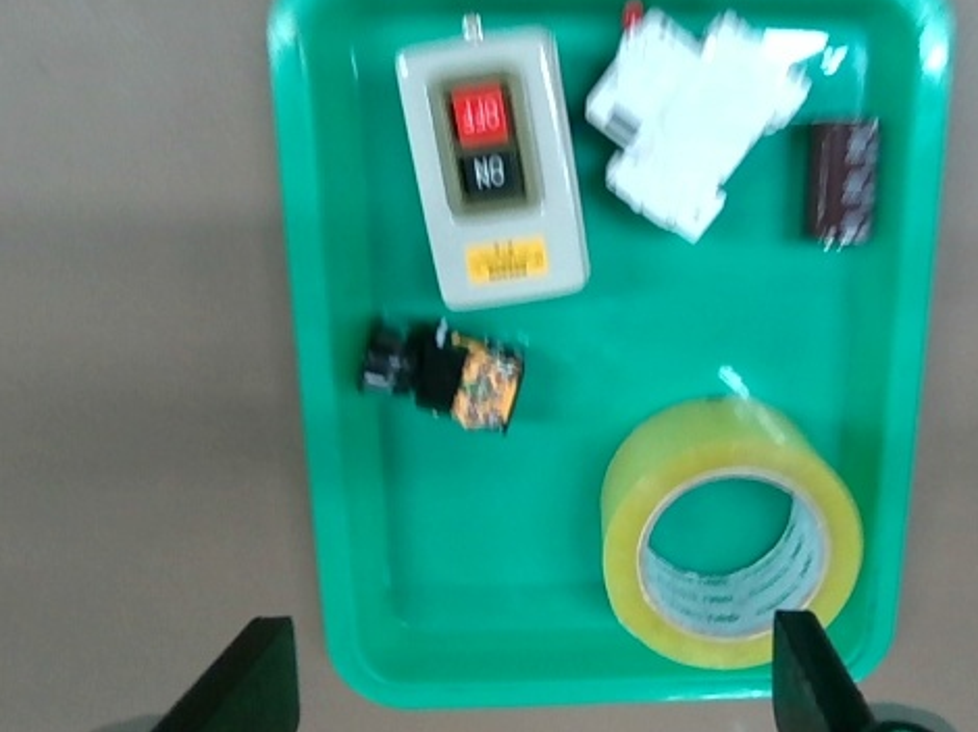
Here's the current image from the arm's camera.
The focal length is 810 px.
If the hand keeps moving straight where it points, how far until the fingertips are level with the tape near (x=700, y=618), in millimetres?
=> About 193mm, forward only.
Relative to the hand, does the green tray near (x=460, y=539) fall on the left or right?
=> Left.
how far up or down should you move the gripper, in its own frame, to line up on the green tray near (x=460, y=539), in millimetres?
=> It's 60mm down.
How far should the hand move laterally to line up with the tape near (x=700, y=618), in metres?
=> Something like 0.060m right.
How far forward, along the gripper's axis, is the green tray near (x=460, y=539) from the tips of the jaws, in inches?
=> Close to 8.6in.
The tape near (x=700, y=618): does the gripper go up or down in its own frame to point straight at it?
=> Go down.
